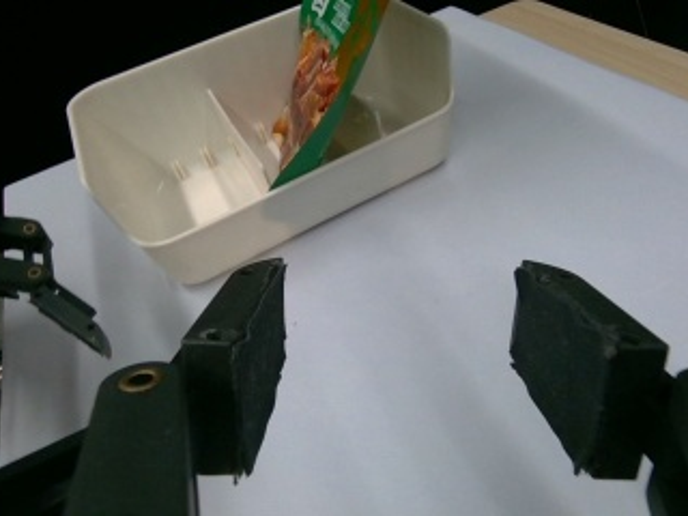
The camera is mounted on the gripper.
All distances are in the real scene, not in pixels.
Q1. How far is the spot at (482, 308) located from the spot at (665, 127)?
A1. roughly 204 mm

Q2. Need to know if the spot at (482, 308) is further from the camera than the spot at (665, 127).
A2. no

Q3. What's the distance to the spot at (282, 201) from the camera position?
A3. roughly 285 mm

